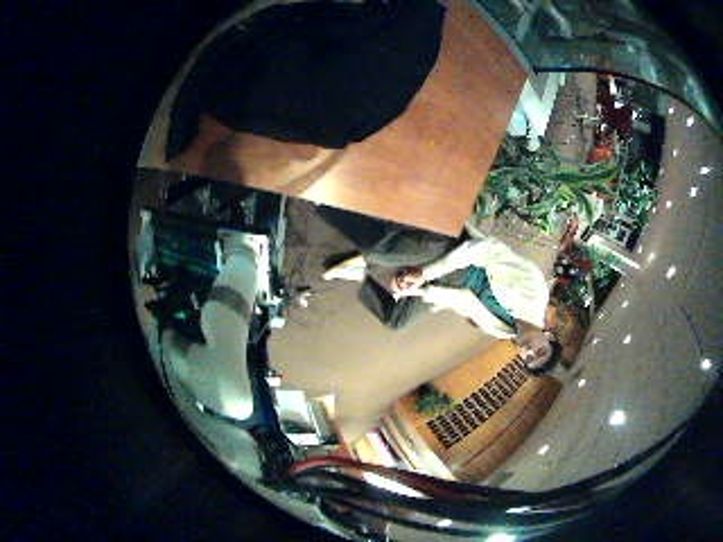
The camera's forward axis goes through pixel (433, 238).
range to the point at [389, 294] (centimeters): 103.1
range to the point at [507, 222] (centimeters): 235.5
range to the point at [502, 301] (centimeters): 72.1
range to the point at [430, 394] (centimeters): 315.9
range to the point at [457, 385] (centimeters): 363.8
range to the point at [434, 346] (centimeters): 268.2
